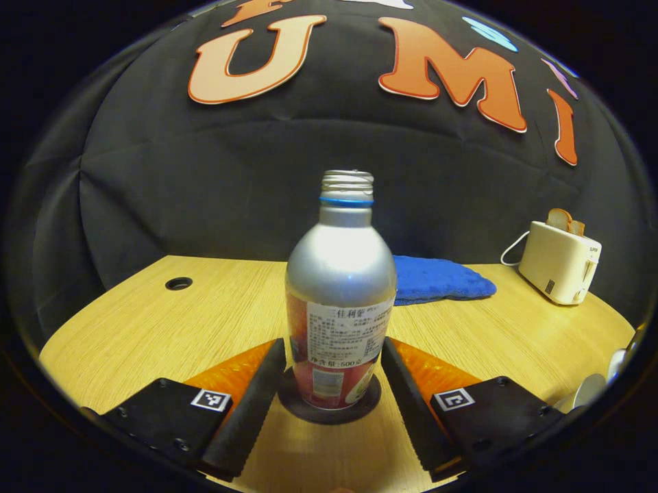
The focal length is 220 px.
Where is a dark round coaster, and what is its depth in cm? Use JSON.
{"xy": [315, 415], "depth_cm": 12.4}
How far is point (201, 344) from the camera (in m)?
0.20
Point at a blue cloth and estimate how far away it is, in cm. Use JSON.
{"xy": [434, 279], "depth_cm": 33.1}
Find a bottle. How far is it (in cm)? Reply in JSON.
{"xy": [343, 266], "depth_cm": 9.0}
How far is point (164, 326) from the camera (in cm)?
21.1
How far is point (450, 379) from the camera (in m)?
0.08
